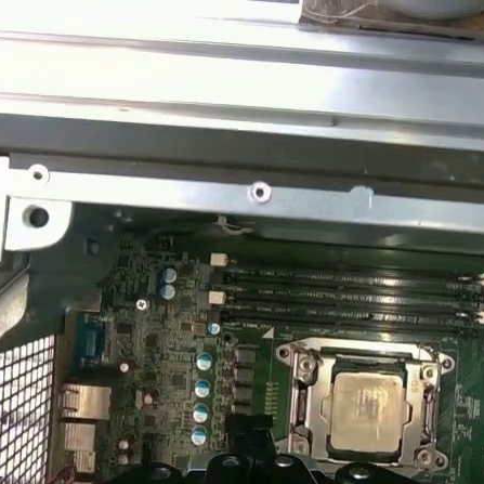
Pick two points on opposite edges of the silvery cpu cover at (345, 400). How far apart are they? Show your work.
Actual span: about 8.3 cm
Edges: (289, 396), (436, 408)
Span in the image = sqrt((436 - 289)^2 + (408 - 396)^2) = 147 px
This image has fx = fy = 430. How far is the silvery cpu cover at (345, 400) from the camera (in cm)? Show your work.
Depth = focal length * actual span / span in the image = 430 * 8.3 / 147 = 24.3 cm
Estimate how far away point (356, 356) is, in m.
0.241
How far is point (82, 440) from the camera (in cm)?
21.4
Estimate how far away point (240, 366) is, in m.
0.240
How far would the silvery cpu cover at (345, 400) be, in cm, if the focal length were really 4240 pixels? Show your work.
Depth = focal length * actual span / span in the image = 4240 * 8.3 / 147 = 239.4 cm
